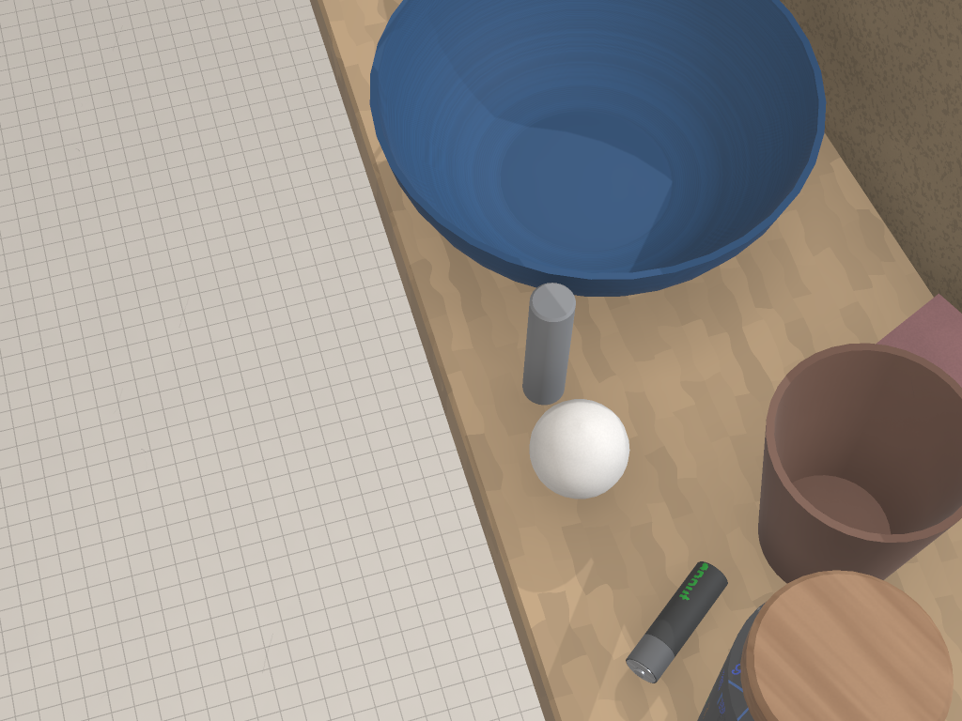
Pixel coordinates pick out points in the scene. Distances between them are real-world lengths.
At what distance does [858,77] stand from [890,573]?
22.4cm

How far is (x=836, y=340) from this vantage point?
67.3cm

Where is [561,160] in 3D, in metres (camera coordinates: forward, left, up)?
(0.713, -0.037, 0.091)

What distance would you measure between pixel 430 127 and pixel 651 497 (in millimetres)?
193

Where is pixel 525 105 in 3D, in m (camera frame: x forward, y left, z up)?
(0.725, -0.021, 0.118)

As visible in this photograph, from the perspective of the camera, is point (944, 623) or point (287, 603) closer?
point (944, 623)

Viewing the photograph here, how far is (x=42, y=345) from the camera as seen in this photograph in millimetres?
1477

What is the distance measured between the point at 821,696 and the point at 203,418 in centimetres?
103.9

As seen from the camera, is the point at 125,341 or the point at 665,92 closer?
the point at 665,92

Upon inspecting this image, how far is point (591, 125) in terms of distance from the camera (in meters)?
0.723

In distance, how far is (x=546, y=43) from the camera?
726 millimetres

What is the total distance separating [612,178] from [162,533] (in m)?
0.793

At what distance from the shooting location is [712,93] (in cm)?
71.2

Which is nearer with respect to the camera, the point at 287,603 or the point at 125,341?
the point at 287,603

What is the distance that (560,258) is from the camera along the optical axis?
0.684 metres

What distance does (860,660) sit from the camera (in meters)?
0.473

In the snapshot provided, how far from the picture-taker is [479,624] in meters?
1.348
